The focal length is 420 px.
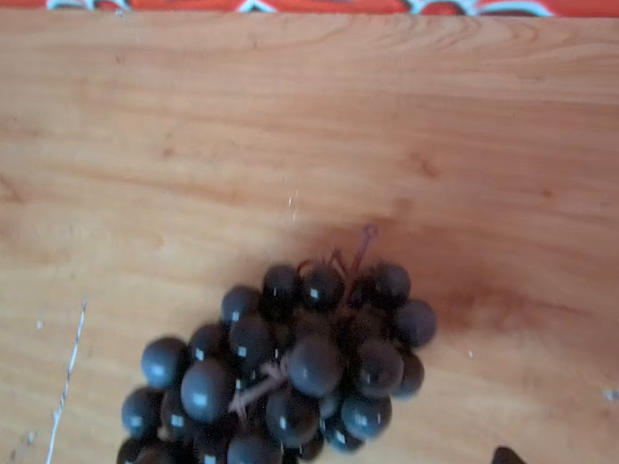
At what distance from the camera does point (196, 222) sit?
0.232 meters

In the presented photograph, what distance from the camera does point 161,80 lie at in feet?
0.886

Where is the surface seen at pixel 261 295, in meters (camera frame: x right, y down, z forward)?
(-0.019, 0.024, 0.171)

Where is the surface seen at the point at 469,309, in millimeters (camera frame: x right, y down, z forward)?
(71, 32, 182)

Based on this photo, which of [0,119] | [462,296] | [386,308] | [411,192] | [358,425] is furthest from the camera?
[0,119]

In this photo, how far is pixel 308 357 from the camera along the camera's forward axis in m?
0.138

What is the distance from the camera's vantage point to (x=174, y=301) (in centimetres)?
22.1

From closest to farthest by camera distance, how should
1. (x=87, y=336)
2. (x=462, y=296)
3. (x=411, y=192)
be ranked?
(x=462, y=296) → (x=411, y=192) → (x=87, y=336)

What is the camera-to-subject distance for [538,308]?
175 millimetres

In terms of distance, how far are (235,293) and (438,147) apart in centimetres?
12.0

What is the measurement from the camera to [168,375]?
6.11 inches

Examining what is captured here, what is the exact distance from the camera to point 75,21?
0.309 m

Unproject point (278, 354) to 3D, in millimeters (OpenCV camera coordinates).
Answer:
(-11, 42, 155)

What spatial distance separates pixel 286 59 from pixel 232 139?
5.6 cm

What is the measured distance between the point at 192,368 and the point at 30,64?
0.887 ft

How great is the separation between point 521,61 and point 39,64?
0.315 meters

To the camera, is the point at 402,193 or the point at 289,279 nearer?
the point at 289,279

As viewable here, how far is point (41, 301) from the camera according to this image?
0.796 feet

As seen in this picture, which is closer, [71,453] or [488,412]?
[488,412]

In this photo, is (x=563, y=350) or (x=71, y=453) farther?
(x=71, y=453)

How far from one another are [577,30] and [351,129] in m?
0.125

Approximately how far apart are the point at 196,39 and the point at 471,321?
229 mm

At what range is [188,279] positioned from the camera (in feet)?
0.730
